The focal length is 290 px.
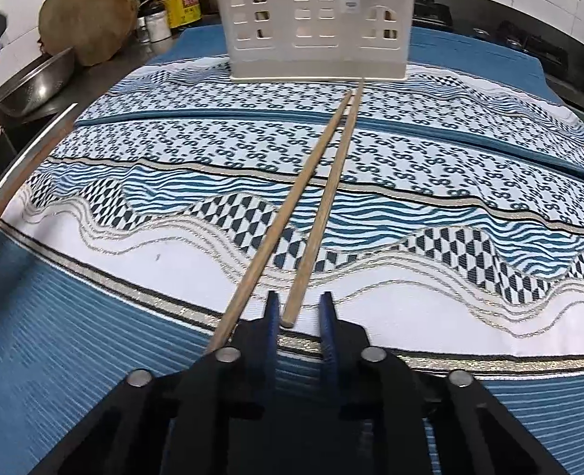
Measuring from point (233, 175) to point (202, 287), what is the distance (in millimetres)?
81

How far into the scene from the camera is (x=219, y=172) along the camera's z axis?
0.627 ft

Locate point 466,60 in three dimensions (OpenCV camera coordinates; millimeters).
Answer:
(250, -252, 301)

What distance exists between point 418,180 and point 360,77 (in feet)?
0.496

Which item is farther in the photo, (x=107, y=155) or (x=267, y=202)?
(x=107, y=155)

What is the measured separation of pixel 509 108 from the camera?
22.3 cm

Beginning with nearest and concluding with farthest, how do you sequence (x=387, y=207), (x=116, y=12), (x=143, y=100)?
(x=387, y=207)
(x=143, y=100)
(x=116, y=12)

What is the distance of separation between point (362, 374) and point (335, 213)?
0.341 ft

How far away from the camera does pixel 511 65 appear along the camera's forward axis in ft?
0.967

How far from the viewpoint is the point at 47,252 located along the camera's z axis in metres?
0.162

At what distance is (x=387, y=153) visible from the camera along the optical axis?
0.189 m

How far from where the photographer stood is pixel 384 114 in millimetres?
215

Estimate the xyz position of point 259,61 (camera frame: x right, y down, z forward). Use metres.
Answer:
(-0.034, -0.180, 0.257)

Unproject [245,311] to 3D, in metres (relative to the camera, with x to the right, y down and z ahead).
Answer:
(-0.022, 0.035, 0.131)

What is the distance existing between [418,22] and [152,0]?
71.8cm

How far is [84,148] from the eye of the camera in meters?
0.243

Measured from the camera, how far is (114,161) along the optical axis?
216 mm

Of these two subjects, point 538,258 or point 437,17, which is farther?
point 437,17

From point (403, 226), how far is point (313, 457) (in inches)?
4.90

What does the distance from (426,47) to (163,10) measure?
0.662 metres

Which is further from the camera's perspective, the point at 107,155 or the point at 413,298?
the point at 107,155

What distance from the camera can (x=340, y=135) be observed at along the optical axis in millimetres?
203

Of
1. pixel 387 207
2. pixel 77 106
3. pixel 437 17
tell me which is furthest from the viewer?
pixel 437 17
